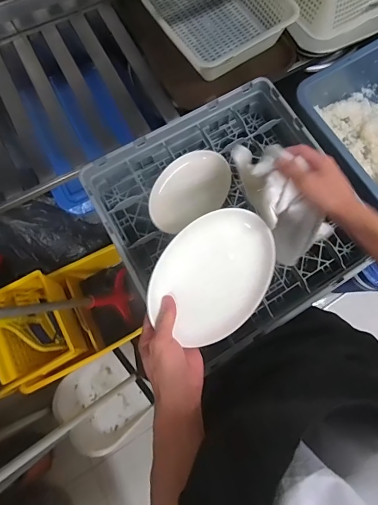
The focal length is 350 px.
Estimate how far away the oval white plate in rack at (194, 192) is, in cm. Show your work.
Endpoints: (148, 213), (229, 166)
Actual size ~ 20.3 cm
Size in the image = sqrt((229 - 148)**2 + (213 - 166)**2) = 94 px
Depth = focal length * actual size / size in the image = 350 * 20.3 / 94 = 75.6 cm
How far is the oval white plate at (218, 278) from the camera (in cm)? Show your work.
Endpoints: (210, 212), (210, 344)
Actual size ~ 18.5 cm
Size in the image = 344 - 212 = 132 px
Depth = focal length * actual size / size in the image = 350 * 18.5 / 132 = 49.1 cm
